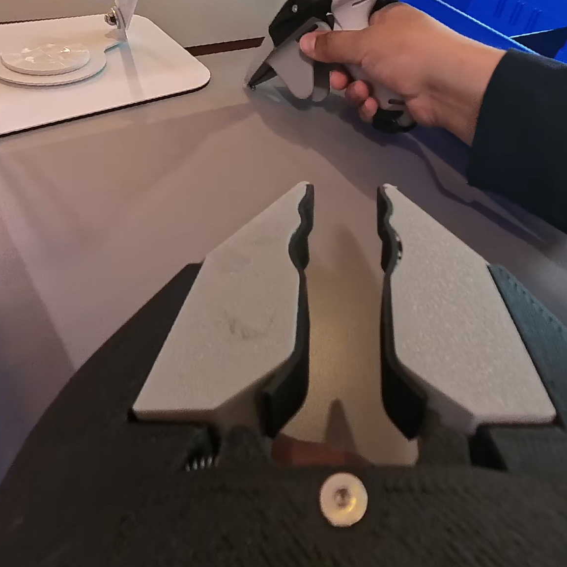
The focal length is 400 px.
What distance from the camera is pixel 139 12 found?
1.410ft

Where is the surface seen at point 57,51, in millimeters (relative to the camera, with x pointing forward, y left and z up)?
(346, 188, 203)

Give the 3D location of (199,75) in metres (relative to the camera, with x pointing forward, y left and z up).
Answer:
(0.358, 0.075, 0.197)

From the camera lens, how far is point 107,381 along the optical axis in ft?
0.25

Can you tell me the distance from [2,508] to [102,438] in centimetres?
1.3

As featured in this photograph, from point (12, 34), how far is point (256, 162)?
0.874ft

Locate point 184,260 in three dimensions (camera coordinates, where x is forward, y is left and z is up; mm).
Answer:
(246, 55, 18)

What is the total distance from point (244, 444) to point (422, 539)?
2.7 cm

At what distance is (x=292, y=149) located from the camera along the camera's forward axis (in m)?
0.31

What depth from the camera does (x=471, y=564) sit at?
4.7 centimetres

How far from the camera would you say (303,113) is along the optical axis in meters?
0.34

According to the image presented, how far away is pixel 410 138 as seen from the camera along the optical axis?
33.4cm

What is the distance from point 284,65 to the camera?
311 millimetres

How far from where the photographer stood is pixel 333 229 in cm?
26.6

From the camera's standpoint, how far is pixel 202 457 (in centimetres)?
7.0
